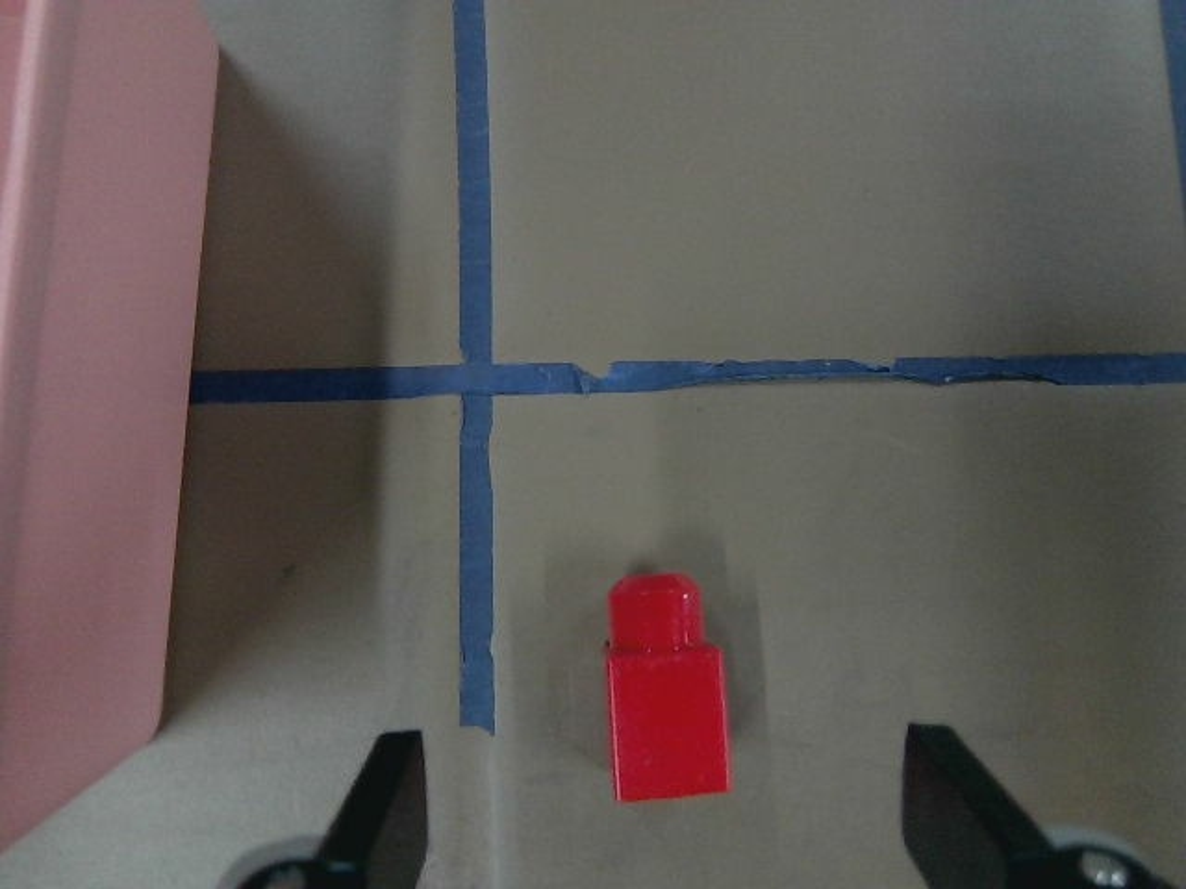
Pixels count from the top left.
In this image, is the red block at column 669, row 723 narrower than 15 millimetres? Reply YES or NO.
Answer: NO
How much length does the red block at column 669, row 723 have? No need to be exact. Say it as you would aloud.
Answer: fifty-eight millimetres
